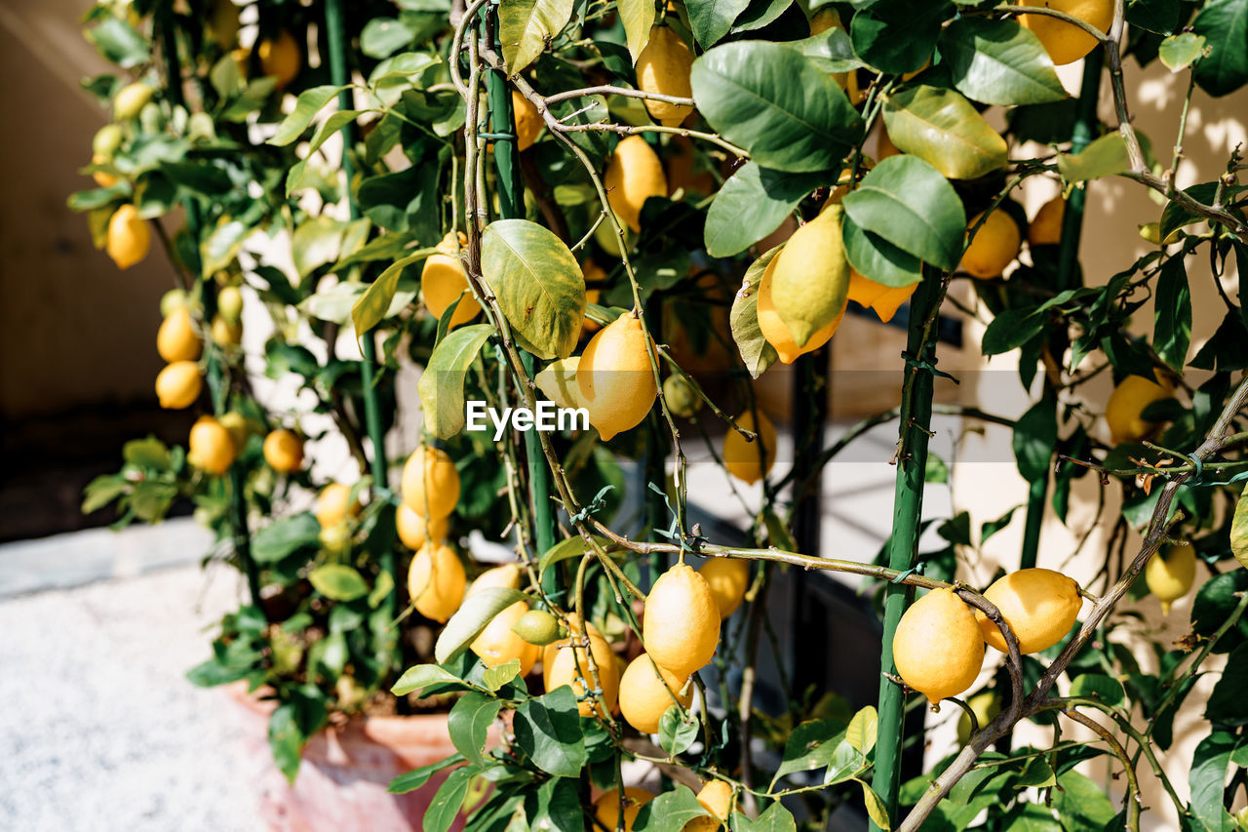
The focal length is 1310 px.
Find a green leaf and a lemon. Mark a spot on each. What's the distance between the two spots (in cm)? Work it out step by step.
Green leaf: at (775, 105), depth: about 75.0 cm
Lemon: at (616, 376), depth: about 89.0 cm
Offset across the image: about 17.6 cm
Depth offset = 89.0 - 75.0 = 14.0 cm
Distance = sqrt(offset across the image^2 + depth offset^2) = sqrt(17.6^2 + 14.0^2) = 22.5 cm
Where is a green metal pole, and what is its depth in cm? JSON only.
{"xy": [905, 533], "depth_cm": 89.4}
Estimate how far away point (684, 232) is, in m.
1.199
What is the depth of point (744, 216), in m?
0.790
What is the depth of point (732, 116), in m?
0.747
